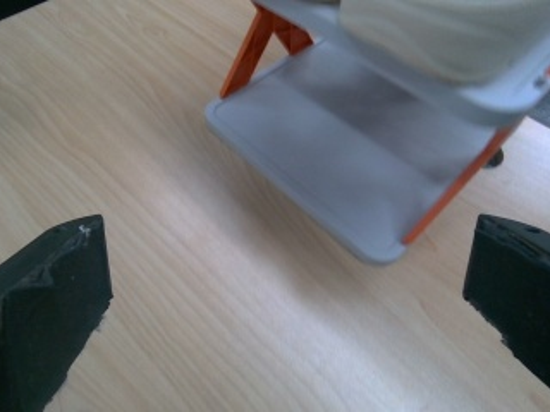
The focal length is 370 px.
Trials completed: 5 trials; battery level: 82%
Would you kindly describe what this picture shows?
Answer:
A small grey rack with orange supports stands on a light wood-grain surface, with a cream-coloured object on its upper level and two dark gripper fingers at the sides of the view.
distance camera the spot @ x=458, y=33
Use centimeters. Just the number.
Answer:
19.3
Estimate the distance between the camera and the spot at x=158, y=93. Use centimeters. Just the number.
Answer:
41.3
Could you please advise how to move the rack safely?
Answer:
Keep it level and lift gently.
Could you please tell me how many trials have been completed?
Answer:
5 trials
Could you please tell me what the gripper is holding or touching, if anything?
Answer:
The gripper does not appear to be holding anything, as the space between its dark fingers is empty.
